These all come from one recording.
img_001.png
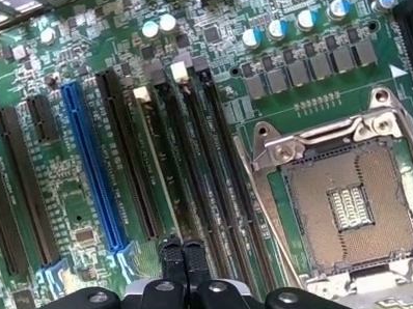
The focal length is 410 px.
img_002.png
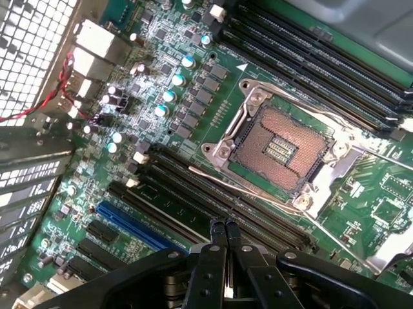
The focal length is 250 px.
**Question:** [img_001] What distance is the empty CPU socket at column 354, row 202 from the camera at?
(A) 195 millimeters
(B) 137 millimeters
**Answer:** A

